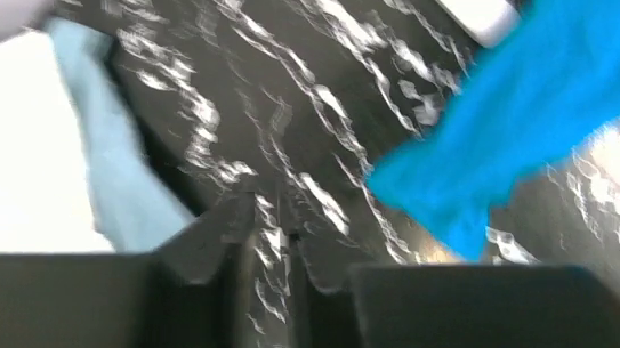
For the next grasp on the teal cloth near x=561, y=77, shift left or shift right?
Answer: right
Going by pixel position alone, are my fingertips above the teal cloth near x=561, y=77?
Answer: no
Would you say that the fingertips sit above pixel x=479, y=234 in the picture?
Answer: yes
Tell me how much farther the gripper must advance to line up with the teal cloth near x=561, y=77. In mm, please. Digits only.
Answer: 121
